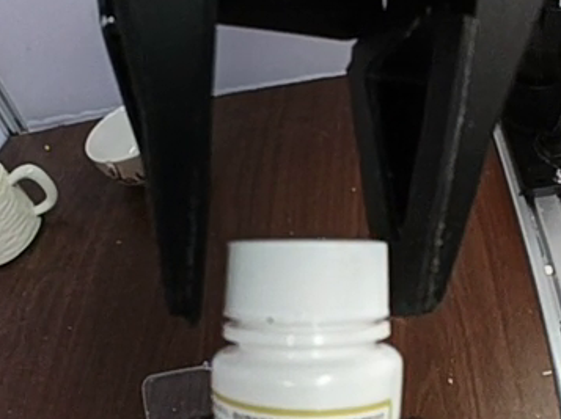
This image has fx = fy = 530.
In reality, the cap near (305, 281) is 0.5 in wide.
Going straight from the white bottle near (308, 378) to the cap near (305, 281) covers 0.6 in.
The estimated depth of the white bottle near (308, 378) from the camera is 2.9 in.
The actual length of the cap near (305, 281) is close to 1.0 in.
